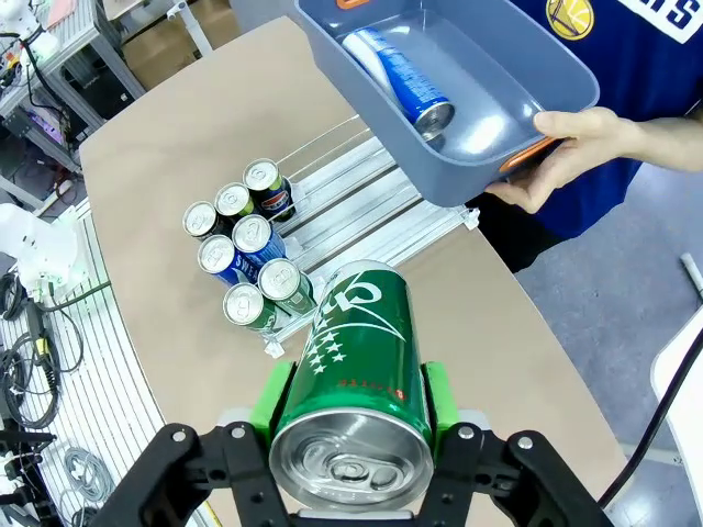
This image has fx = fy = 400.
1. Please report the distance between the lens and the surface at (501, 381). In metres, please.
Depth: 0.535 m.
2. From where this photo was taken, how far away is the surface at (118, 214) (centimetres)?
Roughly 69.3 cm.
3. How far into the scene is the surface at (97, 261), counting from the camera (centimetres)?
That's 82.2 cm.
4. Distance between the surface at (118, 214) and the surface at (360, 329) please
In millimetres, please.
The distance is about 743 mm.
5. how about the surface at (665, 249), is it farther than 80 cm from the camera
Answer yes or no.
Yes
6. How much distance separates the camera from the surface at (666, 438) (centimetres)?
Approximately 122.5 cm.
